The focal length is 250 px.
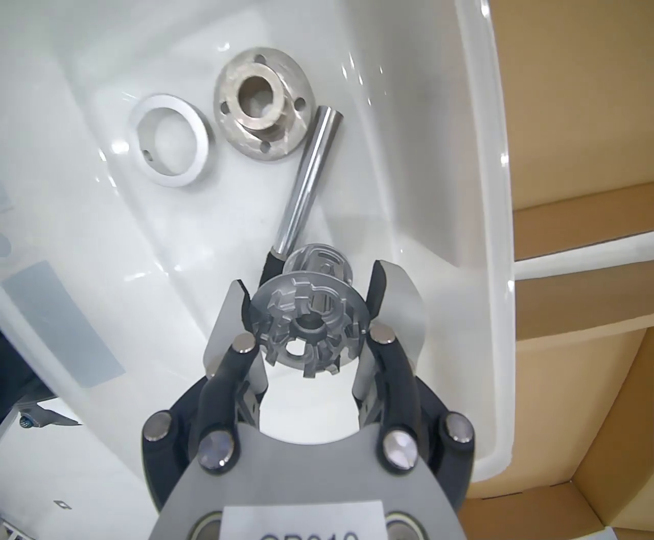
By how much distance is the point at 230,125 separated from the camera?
0.144m

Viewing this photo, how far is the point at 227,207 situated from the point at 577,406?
0.392 meters

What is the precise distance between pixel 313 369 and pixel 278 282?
0.042 m

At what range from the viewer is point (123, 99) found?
14.8 cm

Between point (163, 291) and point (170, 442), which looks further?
point (163, 291)

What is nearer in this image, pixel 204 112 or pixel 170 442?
pixel 170 442

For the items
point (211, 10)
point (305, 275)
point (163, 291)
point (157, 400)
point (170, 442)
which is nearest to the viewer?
point (170, 442)

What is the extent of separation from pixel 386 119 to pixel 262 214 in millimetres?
101

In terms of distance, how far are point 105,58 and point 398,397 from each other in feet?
0.799

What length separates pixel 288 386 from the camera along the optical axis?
23.2 centimetres

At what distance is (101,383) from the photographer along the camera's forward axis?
241mm

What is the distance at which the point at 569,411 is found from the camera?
238 millimetres

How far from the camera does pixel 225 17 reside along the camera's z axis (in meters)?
0.130

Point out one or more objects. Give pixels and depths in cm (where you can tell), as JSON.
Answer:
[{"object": "clear bin", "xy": [485, 154]}, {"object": "toothed hub", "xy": [307, 327], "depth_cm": 11.0}]

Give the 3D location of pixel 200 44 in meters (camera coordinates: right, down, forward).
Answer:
(-0.072, -0.134, 0.136)

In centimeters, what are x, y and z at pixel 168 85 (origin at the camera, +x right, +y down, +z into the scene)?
(-9.6, -11.5, 14.5)

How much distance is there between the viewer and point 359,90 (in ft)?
0.466

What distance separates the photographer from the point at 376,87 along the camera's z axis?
140mm
